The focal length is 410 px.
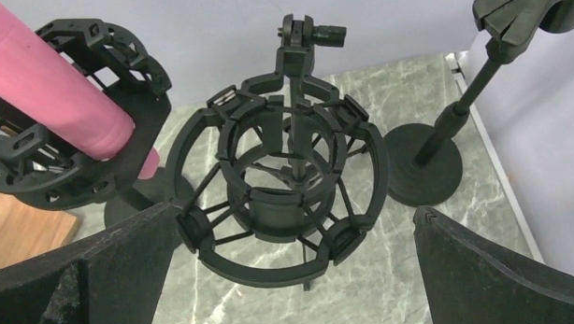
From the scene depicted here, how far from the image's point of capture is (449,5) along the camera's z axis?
0.481 m

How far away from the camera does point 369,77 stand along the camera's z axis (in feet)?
1.833

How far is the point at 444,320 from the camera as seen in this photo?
0.367 feet

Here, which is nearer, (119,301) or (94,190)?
(119,301)

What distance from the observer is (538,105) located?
451 millimetres

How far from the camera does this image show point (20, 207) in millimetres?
496

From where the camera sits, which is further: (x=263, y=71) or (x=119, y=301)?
(x=263, y=71)

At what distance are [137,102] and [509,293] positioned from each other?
219mm

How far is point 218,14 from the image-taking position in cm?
42.7

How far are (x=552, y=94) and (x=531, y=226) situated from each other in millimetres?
167

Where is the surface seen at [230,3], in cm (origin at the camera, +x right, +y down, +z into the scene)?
(-5.7, -16.2, 41.6)

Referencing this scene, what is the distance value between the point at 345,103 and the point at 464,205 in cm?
36.3

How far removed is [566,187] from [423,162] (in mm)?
156

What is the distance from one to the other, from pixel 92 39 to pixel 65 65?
0.018 meters

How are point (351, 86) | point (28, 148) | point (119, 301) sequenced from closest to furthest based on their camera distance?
point (119, 301) → point (28, 148) → point (351, 86)

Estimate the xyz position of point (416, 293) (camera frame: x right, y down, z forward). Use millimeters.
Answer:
(148, 150, 453)

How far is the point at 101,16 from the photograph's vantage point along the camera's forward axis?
1.305ft

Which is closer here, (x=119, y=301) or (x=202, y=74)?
(x=119, y=301)

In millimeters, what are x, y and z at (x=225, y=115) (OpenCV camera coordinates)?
(-27, -20, 179)

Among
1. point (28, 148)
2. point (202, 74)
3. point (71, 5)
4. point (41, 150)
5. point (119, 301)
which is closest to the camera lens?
point (119, 301)

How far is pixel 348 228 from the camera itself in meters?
0.163

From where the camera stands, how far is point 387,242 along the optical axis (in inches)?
18.73

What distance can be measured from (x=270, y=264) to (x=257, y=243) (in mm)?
30
